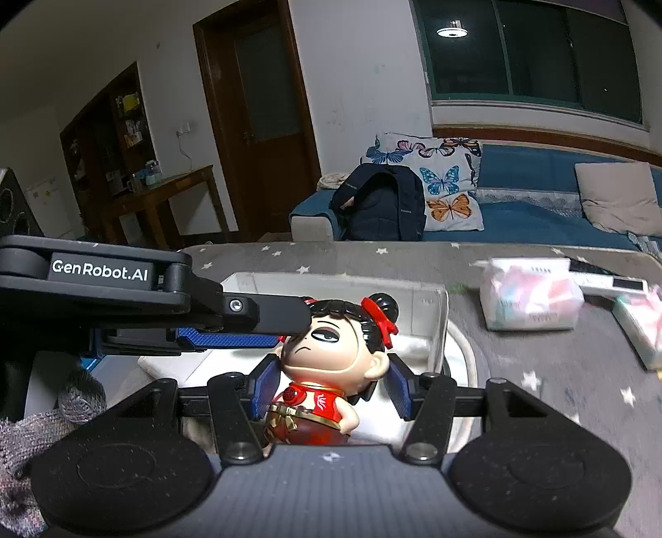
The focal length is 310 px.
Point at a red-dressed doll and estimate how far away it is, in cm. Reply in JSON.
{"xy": [332, 363], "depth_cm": 12.9}
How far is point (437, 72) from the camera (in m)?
1.918
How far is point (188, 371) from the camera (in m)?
0.344
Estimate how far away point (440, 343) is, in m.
0.245
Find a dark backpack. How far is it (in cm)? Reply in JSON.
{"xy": [387, 210], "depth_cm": 129.1}
